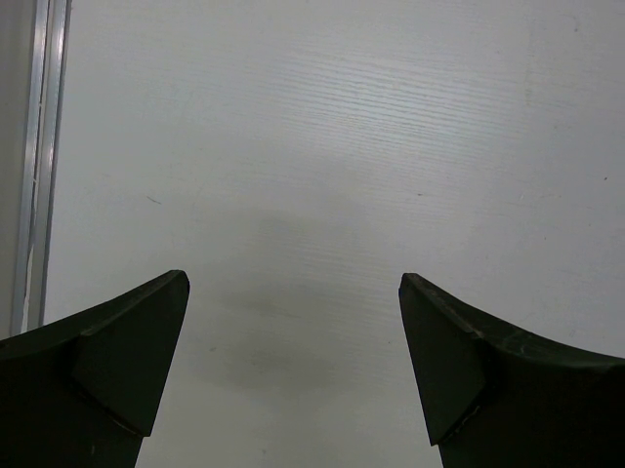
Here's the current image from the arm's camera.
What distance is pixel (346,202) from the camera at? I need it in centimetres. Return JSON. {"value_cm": 31.3}
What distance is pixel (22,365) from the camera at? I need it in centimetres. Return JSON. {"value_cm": 6.6}
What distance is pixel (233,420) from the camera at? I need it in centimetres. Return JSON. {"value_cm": 34.1}
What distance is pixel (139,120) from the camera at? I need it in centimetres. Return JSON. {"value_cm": 31.5}
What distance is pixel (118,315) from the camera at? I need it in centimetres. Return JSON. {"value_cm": 9.9}
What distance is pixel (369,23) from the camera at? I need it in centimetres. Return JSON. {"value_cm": 29.5}
